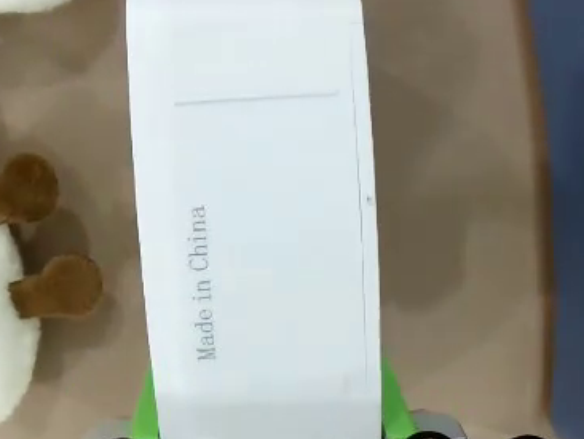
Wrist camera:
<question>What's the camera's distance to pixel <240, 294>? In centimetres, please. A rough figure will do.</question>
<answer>11 centimetres.</answer>
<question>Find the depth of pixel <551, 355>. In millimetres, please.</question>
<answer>196 millimetres.</answer>
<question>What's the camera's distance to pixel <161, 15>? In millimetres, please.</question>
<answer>103 millimetres.</answer>
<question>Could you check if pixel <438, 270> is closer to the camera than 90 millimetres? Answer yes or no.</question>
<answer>No.</answer>
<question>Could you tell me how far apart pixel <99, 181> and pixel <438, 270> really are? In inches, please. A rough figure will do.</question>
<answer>5 inches.</answer>
